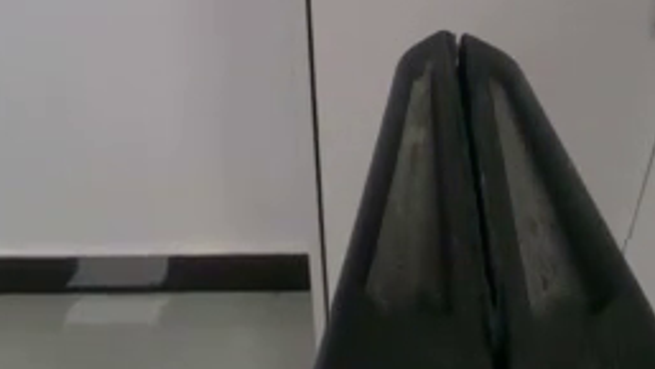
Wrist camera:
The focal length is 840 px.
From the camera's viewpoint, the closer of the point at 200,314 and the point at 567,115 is the point at 567,115.
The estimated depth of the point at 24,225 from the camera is 103.2 centimetres.
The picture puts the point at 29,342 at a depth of 106.5 centimetres.
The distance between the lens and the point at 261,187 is 98.7 centimetres.
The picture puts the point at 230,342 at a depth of 105.6 centimetres.
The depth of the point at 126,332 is 107.0 centimetres.
